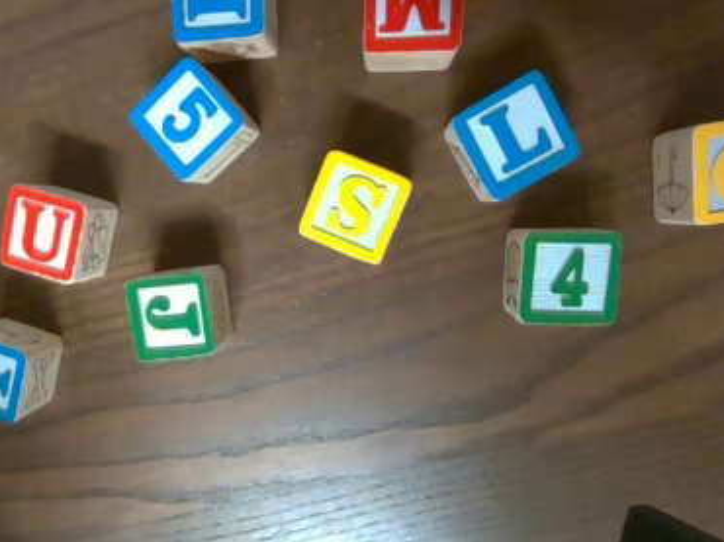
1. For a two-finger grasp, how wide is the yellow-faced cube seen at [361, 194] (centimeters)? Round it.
3 centimeters
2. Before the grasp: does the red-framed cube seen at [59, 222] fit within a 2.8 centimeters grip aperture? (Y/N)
N
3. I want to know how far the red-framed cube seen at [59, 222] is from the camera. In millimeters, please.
228 millimeters
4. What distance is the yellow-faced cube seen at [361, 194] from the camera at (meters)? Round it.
0.21 meters
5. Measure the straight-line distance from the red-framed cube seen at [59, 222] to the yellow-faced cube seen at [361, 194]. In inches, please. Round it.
4 inches
